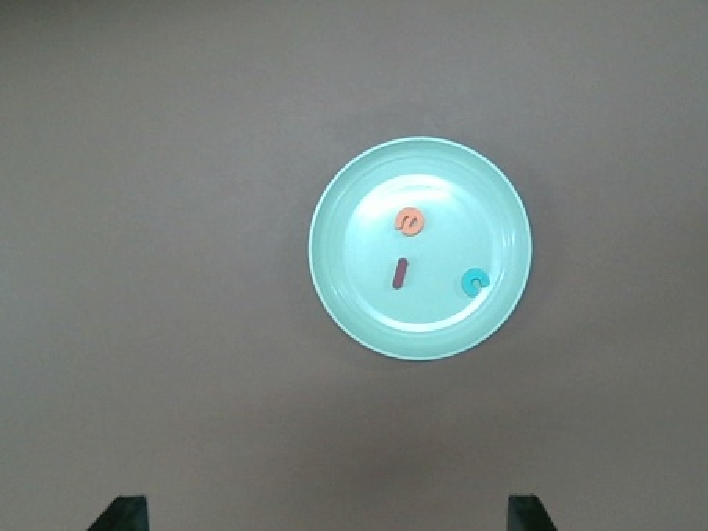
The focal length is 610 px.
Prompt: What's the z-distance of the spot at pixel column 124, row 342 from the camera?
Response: That's 58.3 cm.

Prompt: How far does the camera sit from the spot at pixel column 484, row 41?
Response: Its depth is about 55.0 cm.

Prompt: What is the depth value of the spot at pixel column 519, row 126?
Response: Somewhere near 55.1 cm.

